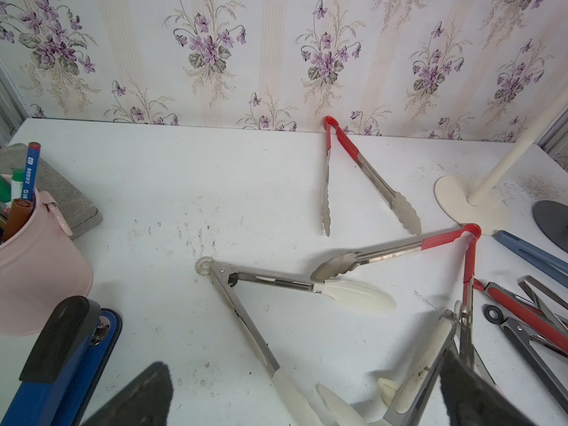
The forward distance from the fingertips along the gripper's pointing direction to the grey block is 9.4 inches.
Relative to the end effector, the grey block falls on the left.
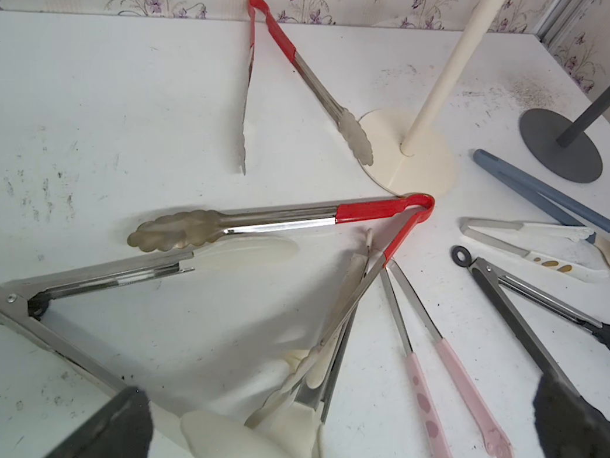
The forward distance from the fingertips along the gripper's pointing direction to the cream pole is 12.2 inches.
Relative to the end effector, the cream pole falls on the right.
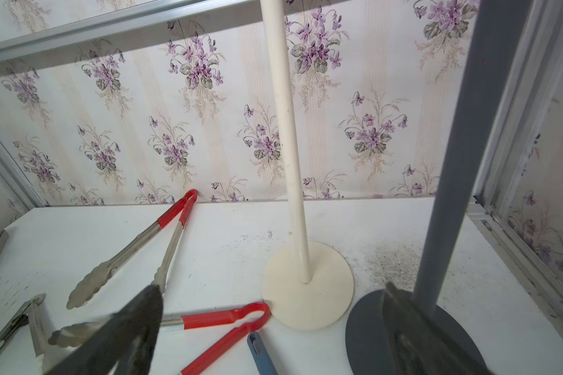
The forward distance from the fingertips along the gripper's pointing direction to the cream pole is 6.4 inches.
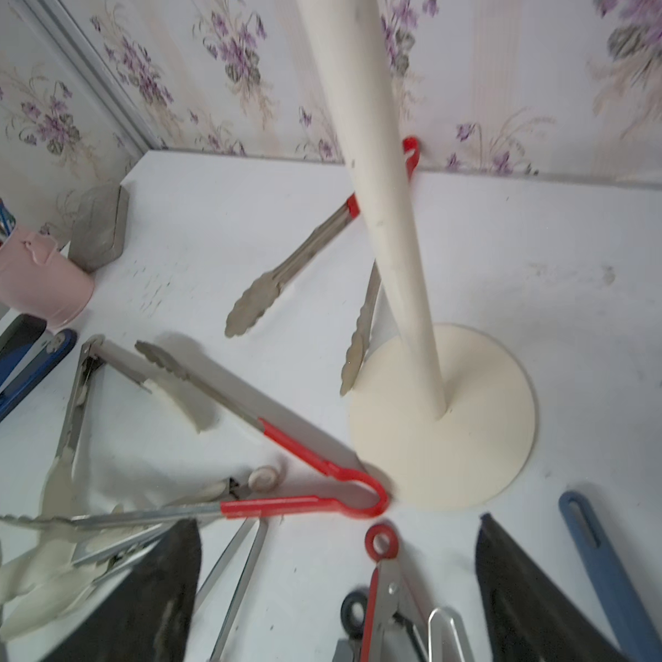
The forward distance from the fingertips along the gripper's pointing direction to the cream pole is 1.7 inches.
